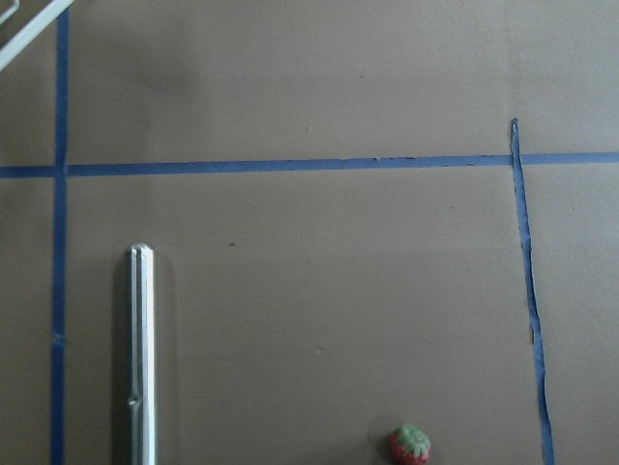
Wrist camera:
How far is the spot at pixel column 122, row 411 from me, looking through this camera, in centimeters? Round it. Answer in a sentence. In this image, the depth of the spot at pixel column 122, row 411 is roughly 35 centimeters.
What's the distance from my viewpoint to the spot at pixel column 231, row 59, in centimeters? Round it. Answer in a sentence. The spot at pixel column 231, row 59 sits 40 centimeters from the camera.
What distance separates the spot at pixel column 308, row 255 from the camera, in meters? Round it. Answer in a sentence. The spot at pixel column 308, row 255 appears at a camera distance of 0.38 meters.
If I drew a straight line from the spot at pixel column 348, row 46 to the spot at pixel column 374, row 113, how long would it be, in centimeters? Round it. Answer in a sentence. The segment joining the spot at pixel column 348, row 46 and the spot at pixel column 374, row 113 has a length of 7 centimeters.
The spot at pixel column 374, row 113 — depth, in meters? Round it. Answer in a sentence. Seen from the camera, the spot at pixel column 374, row 113 lies at a depth of 0.41 meters.
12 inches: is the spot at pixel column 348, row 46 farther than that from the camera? Yes
